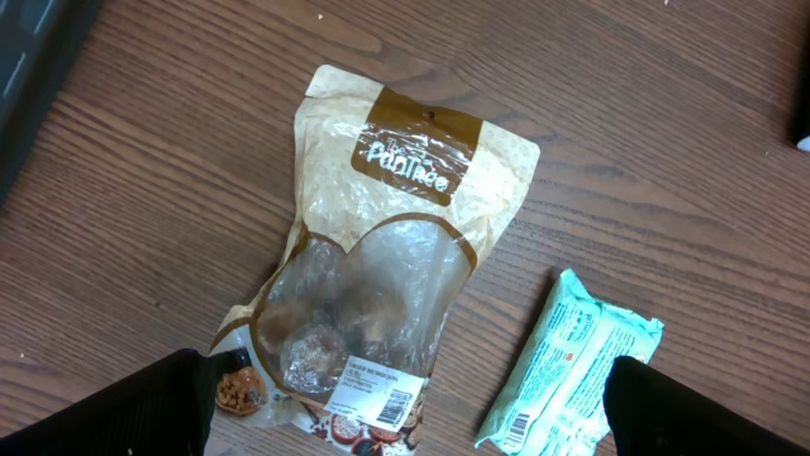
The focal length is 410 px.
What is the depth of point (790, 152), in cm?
29.2
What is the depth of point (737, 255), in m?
0.290
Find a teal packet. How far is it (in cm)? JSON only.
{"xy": [547, 419], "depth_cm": 26.1}
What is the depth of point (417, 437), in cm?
26.3
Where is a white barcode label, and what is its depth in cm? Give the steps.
Position in the image: (375, 393)
Opposite edges: (338, 382), (412, 407)
Apparent size = √((412 - 338)² + (407 - 382)²) = 78 px
True size ≈ 4.7 cm
Depth = focal length · true size / apparent size = 410 · 4.7 / 78 = 24.7 cm
